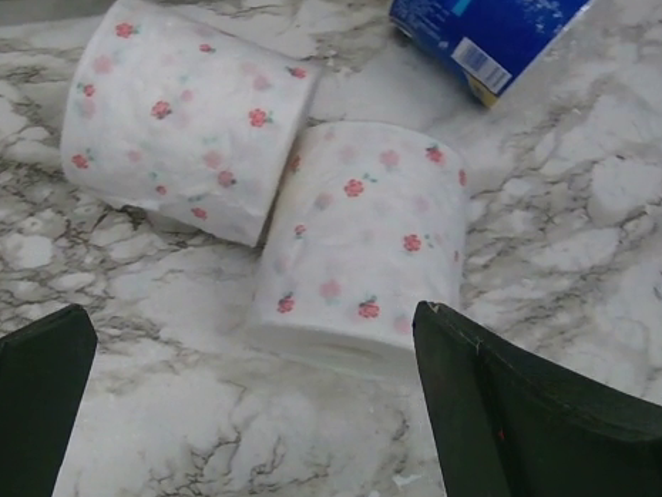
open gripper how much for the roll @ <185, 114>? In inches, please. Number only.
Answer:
4.5
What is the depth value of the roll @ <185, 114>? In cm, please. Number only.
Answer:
27.8
